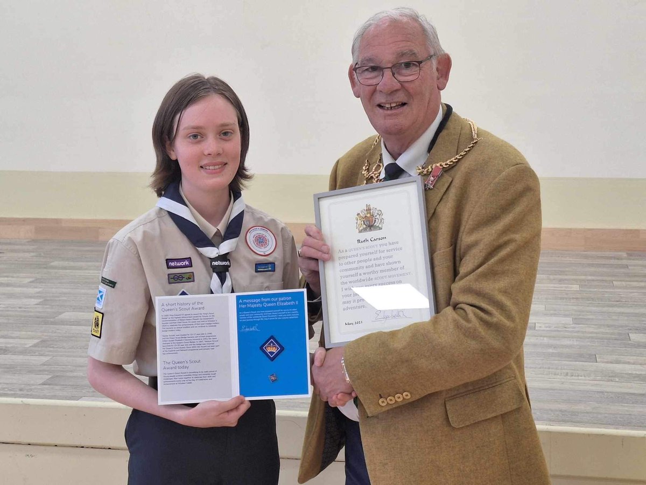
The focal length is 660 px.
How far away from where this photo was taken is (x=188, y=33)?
7.56 m

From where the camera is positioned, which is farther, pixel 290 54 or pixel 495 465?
pixel 290 54

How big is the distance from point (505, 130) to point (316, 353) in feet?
19.7

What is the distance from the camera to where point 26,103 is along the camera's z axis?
26.4ft

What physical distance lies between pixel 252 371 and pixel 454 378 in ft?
1.68

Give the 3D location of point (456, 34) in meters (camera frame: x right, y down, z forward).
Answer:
(1.44, -2.24, 7.07)

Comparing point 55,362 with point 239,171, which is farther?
point 55,362

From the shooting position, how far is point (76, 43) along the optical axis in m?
7.80

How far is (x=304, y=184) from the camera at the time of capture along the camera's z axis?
25.0 ft

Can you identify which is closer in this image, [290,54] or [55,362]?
[55,362]

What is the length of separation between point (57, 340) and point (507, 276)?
347cm

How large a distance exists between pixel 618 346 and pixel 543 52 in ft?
13.0

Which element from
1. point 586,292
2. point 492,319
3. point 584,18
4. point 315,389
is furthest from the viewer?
point 584,18

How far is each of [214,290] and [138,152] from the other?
21.8ft

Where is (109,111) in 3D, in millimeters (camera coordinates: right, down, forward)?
(-2575, -1575, 7910)

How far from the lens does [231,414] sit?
5.38 ft

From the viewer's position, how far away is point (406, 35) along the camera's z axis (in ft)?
5.45

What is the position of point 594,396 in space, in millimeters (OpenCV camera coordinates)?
(1338, 760, 3230)

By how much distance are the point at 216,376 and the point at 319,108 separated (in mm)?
6112

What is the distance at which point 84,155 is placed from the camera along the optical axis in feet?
26.5

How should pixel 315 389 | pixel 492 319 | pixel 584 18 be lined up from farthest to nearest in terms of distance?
pixel 584 18
pixel 315 389
pixel 492 319

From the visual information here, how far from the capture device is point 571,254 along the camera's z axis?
6918 mm

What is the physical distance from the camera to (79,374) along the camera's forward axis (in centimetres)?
360
